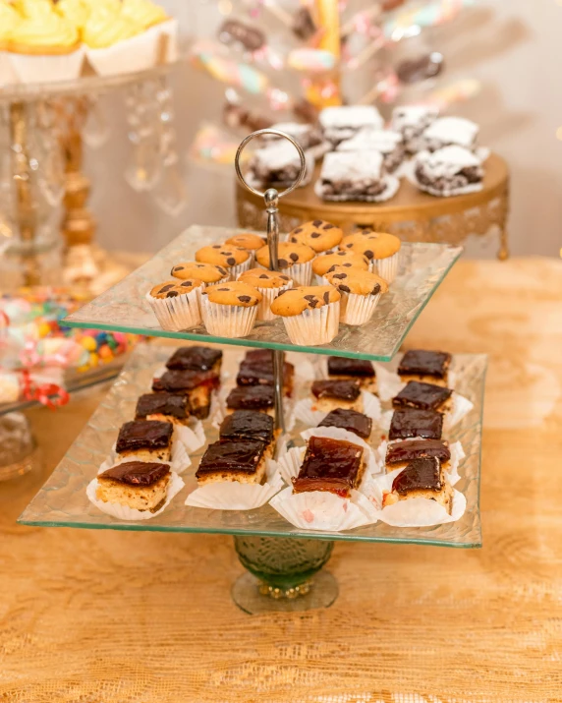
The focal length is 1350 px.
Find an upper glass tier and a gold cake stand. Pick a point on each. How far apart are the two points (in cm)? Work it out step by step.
Upper glass tier: at (274, 334), depth ~ 91.5 cm
Gold cake stand: at (399, 210), depth ~ 123.3 cm
Difference in the image plane ~ 16.3 cm
Depth difference = 123.3 - 91.5 = 31.8 cm
Straight-line distance = sqrt(difference in the image plane**2 + depth difference**2) = sqrt(16.3**2 + 31.8**2) = 35.7 cm
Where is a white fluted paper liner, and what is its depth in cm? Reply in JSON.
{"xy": [323, 509], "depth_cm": 91.7}
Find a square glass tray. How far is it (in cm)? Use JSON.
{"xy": [258, 521], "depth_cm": 92.3}
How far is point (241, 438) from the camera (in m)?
0.975
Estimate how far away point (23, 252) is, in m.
1.541
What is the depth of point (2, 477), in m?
1.205
